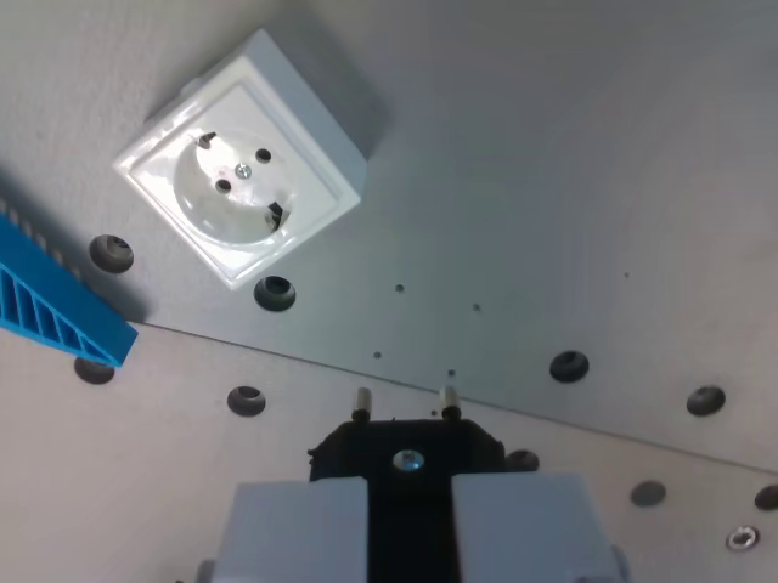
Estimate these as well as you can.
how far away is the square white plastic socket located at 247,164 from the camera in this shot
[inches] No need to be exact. Roughly 10 inches.
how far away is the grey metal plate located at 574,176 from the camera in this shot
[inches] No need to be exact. Roughly 12 inches.
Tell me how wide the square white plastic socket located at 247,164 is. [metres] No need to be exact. I'd estimate 0.07 metres.
